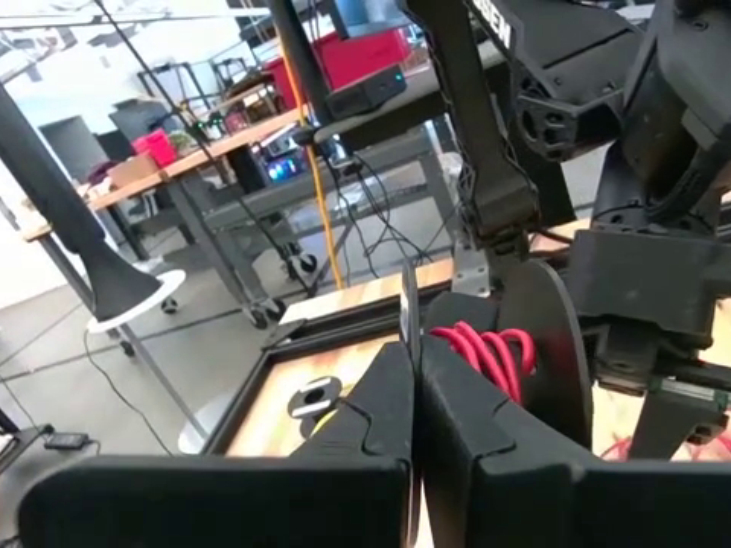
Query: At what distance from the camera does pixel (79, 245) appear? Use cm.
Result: approximately 169.6cm
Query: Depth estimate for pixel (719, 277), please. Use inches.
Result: approximately 7.1in
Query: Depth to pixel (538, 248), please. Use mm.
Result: approximately 669mm
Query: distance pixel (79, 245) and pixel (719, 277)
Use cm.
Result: approximately 188.6cm
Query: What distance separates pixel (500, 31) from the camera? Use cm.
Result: approximately 30.7cm
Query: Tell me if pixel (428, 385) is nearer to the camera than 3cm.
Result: no
